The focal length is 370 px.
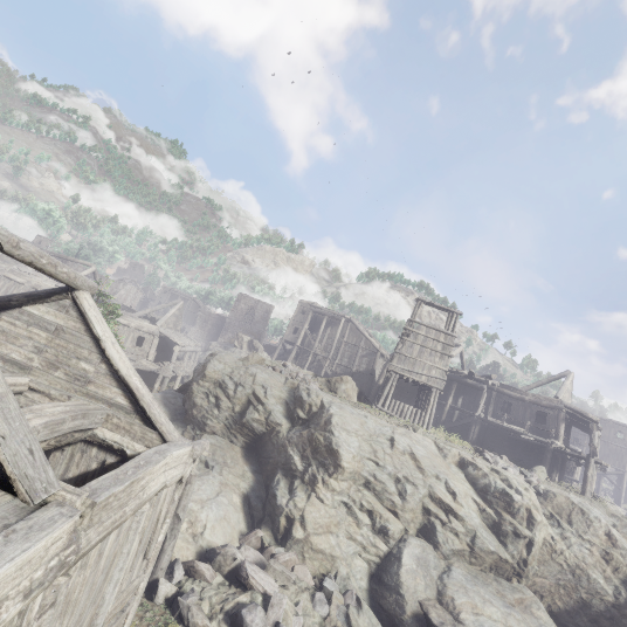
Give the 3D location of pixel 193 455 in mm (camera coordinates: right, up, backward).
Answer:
(-3012, -3587, -9638)

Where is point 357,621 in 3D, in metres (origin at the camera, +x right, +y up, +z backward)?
(1.38, -9.57, -12.10)

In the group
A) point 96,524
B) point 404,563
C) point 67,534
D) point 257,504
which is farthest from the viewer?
point 257,504

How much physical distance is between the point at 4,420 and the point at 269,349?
2080 inches

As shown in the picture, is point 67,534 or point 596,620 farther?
point 596,620

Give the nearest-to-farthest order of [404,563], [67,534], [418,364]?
[67,534] < [404,563] < [418,364]

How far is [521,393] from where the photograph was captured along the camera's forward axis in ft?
96.6

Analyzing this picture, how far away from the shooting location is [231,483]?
16776mm

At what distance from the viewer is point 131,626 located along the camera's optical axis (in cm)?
981

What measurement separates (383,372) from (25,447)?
33.5 metres

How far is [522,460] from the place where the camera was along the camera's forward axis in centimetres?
2700

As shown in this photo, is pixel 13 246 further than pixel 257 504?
No

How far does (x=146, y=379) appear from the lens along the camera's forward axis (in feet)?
113

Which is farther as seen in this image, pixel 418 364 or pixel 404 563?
pixel 418 364

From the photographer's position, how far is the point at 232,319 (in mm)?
59680

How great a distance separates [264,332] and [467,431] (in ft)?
127

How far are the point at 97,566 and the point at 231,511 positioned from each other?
9.87 meters

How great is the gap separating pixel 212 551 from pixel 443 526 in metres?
9.46

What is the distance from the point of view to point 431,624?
40.9 ft

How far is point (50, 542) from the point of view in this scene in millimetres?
4480

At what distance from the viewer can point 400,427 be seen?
19.7m

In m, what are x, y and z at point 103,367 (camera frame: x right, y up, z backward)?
(-5.44, -1.42, -9.83)

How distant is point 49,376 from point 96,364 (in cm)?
116
